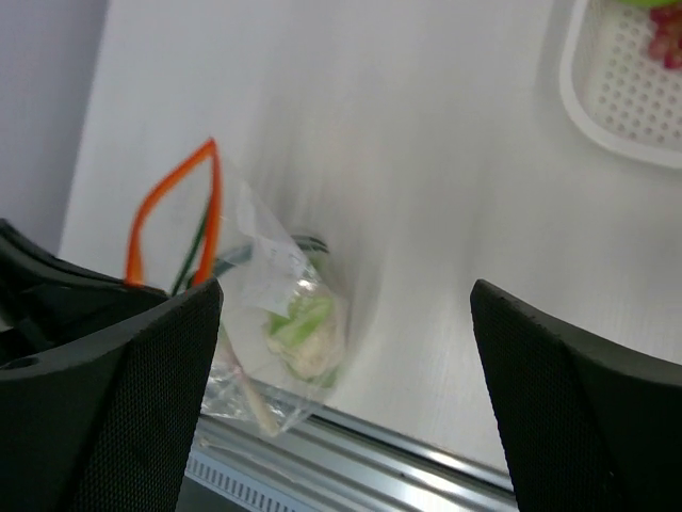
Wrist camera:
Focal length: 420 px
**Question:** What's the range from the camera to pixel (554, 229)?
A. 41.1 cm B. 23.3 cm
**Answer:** A

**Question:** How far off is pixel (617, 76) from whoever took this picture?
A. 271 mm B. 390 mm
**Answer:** B

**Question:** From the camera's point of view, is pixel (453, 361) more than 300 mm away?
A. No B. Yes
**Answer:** B

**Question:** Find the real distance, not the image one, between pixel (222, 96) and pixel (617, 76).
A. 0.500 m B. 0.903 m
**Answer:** A

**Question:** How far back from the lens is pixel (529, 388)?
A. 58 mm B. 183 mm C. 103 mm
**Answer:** C

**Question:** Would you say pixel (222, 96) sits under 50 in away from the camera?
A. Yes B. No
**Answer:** A

